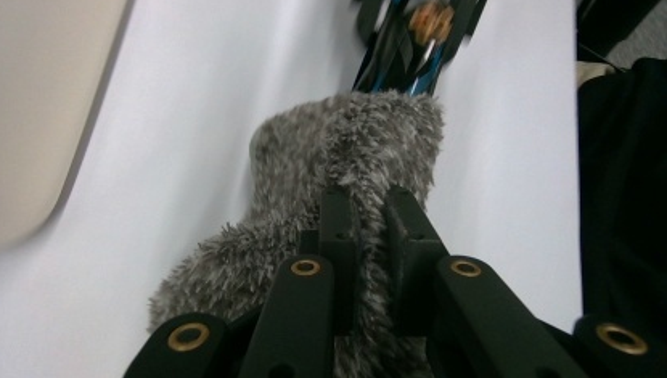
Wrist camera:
Estimate the true distance between the grey fluffy cloth @ column 346, row 156 and the point at column 39, row 197. Report lengths in inches.
=> approx 6.8 inches
Distance of the grey fluffy cloth @ column 346, row 156 from the lens? Report lengths in inches.
=> The depth is 4.1 inches.
Figure out whether the point at column 55, row 271 or the point at column 454, row 309 is nearer the camera.
=> The closer one is the point at column 454, row 309.
What's the extra depth of the point at column 661, row 187 beyond the point at column 552, row 155? Report lengths in inches.
=> Roughly 1.9 inches.
Report the depth value at the point at column 412, row 267. Report lengths in inches.
=> 3.0 inches or so.
